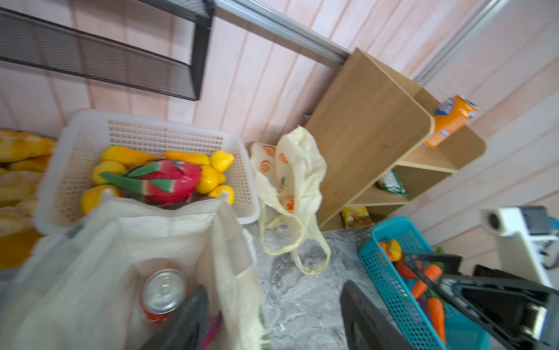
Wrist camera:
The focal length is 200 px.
**Question:** At what distance from the camera does the point at (457, 292) appear (cm)?
**Answer:** 20.6 cm.

**Question:** Looking from the camera, how much further away is the point at (475, 193) than the point at (368, 166) (cm)?
**Answer:** 18.4 cm.

**Question:** Looking at this photo, what's the depth of the point at (55, 82) (cm)?
**Answer:** 36.3 cm.

**Question:** what depth is the point at (477, 255) at
(Unit: cm)
**Answer:** 60.0 cm.

**Question:** What distance is the point at (338, 325) from the camera at (cm)?
**Answer:** 47.5 cm.

